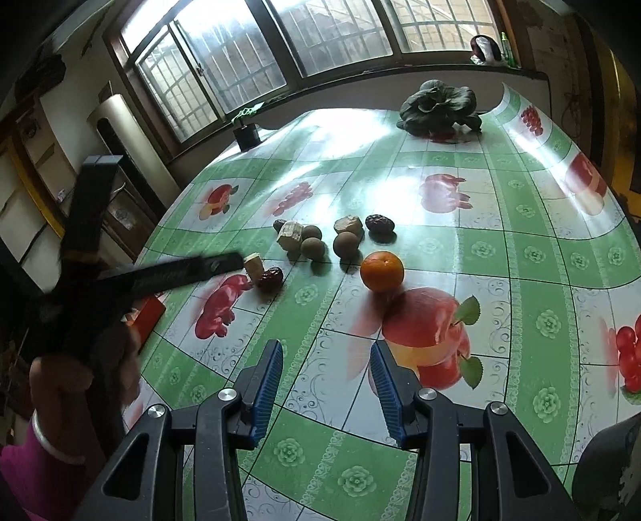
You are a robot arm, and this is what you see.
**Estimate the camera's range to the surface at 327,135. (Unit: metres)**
0.465 metres

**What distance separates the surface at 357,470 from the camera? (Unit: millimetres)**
116 millimetres

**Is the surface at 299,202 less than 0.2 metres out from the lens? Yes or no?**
no

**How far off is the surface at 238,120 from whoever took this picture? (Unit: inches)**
47.7 inches

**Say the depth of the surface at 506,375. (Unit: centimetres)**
11.6 centimetres

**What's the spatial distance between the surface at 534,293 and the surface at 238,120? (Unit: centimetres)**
162.9 centimetres

